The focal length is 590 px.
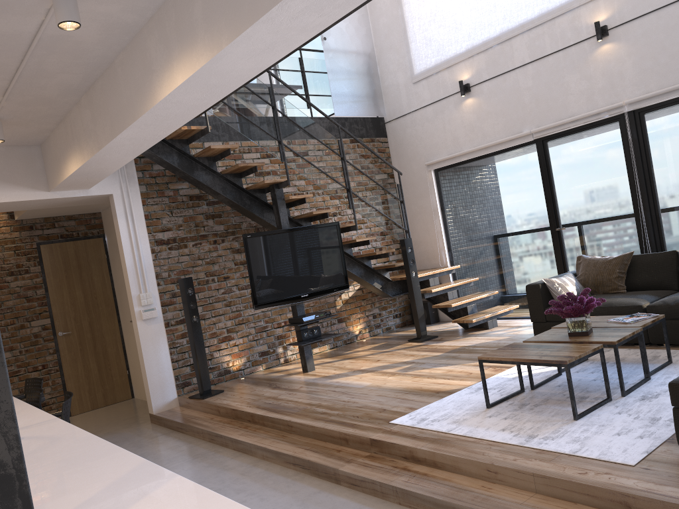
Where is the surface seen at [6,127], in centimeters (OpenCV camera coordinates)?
(-271, -111, 480)

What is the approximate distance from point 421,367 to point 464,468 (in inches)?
91.8

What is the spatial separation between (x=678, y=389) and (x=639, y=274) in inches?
119

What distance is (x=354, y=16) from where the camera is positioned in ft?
26.5

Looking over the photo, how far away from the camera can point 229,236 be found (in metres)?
6.64

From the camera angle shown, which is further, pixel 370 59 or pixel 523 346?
pixel 370 59

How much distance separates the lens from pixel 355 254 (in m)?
7.76

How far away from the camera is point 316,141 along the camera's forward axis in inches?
248

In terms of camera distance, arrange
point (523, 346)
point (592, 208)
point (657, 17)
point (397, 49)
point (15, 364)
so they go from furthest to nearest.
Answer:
point (397, 49)
point (15, 364)
point (592, 208)
point (657, 17)
point (523, 346)

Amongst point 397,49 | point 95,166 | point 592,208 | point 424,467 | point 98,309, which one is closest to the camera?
point 424,467

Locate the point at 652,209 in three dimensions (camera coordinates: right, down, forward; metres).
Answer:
(3.07, -0.53, 5.76)

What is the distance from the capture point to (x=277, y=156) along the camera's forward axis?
598 cm

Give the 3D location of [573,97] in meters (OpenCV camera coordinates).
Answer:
(2.45, -1.73, 6.15)

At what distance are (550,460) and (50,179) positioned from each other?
4809 millimetres

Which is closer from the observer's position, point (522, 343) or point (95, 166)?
point (522, 343)

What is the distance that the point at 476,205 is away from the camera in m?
7.40

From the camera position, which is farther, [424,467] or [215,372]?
[215,372]

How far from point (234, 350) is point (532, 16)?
4.89 m

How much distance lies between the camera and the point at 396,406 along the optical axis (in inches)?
170

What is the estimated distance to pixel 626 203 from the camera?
5.97 m

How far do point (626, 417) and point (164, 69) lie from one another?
3.21 metres

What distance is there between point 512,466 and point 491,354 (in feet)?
3.48

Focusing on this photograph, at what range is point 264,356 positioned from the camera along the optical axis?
678 cm
